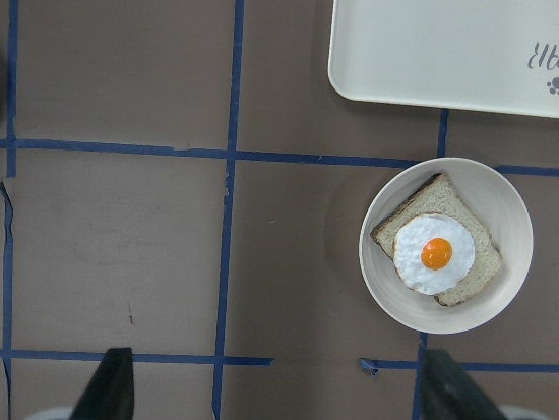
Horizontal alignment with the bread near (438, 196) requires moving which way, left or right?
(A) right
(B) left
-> A
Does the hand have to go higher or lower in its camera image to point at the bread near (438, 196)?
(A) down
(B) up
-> B
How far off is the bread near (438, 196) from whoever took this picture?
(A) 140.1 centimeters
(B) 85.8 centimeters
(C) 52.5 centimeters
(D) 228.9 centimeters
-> C
